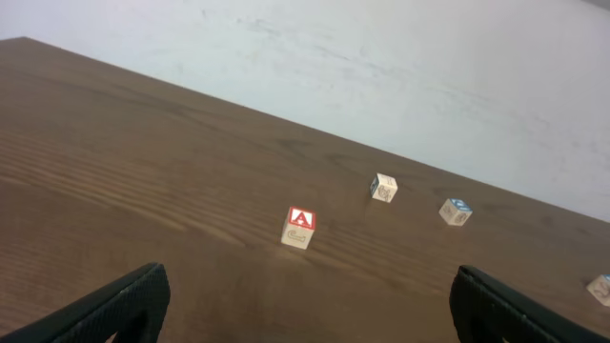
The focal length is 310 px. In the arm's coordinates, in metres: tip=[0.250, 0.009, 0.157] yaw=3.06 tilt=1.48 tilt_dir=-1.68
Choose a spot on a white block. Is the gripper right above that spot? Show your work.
White block: pixel (384, 186)
Spot straight below the gripper: below the image
Error right in the image ≈ 0.162 m
Error up in the image ≈ 0.315 m
Image right, in the arm's axes = (cos(yaw), sin(yaw)) = (cos(3.06), sin(3.06)) = (-0.997, 0.082)
Image up, in the arm's axes = (-sin(yaw), cos(yaw)) = (-0.082, -0.997)
Move = error right · image right + error up · image up = 0.162 · (-0.997, 0.082) + 0.315 · (-0.082, -0.997) = (-0.187, -0.301) m
Target = tip + move = (0.250, 0.009) + (-0.187, -0.301) = (0.063, -0.292) m
Distance to move = √((-0.187)² + (-0.301)²) = 0.354 m
Lined up (within 0.02 m)? 0.354 ≥ 0.02, so no
